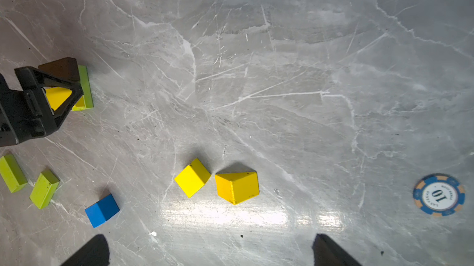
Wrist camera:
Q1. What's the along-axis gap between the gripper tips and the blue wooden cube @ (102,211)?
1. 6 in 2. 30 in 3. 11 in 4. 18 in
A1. 1

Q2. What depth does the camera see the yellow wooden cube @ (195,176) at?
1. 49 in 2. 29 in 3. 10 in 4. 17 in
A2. 3

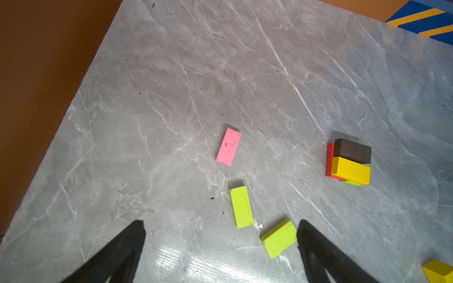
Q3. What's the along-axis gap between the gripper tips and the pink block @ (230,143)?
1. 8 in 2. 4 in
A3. 1

